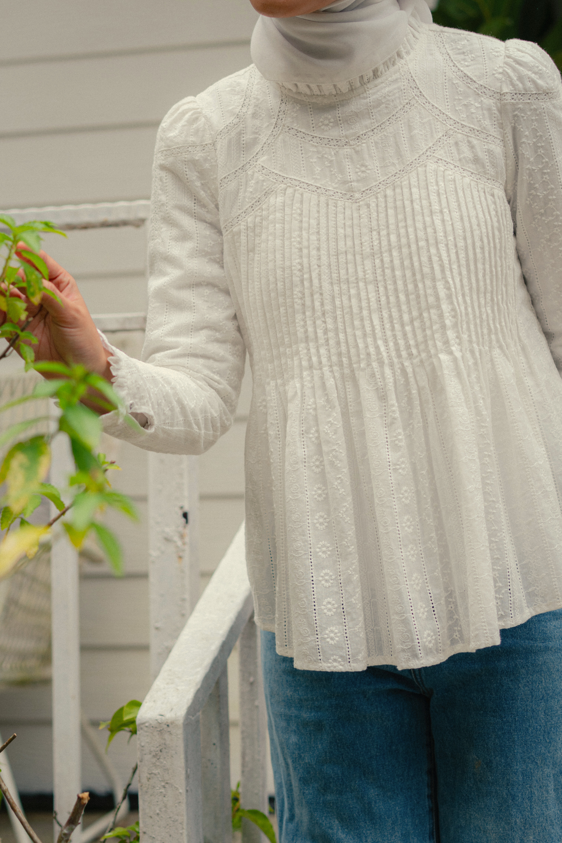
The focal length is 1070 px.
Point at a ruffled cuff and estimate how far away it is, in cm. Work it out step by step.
Position in the image: (125, 393)
Edge pixels: (99, 330), (139, 427)
Apparent size = √((139 − 99)² + (427 − 330)²) = 105 px
Physical size ≈ 8.9 cm
Distance from the camera = focal length × physical size / apparent size = 1070 × 8.9 / 105 = 90.7 cm
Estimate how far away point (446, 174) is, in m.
1.010
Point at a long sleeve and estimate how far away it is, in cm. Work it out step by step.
Position in the image: (184, 304)
Edge pixels: (176, 451), (191, 97)
Apparent size = √((191 − 176)² + (451 − 97)²) = 354 px
Physical size ≈ 35.3 cm
Distance from the camera = focal length × physical size / apparent size = 1070 × 35.3 / 354 = 106.7 cm
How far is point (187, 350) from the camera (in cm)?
104.4
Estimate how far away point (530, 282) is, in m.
1.063
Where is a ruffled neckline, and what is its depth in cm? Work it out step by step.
Position in the image: (365, 77)
Edge pixels: (294, 95), (426, 28)
Apparent size = √((426 − 294)² + (95 − 28)²) = 148 px
Physical size ≈ 14.3 cm
Distance from the camera = focal length × physical size / apparent size = 1070 × 14.3 / 148 = 103.4 cm
